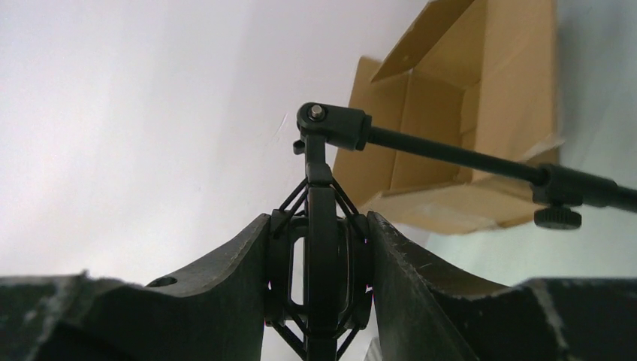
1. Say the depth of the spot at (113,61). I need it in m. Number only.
0.565
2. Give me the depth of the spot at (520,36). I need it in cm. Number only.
30.9
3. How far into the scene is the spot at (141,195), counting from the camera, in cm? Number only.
61.5
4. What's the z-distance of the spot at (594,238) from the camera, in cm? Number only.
31.3
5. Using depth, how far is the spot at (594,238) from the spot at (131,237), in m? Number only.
0.714
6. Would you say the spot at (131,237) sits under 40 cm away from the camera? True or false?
false
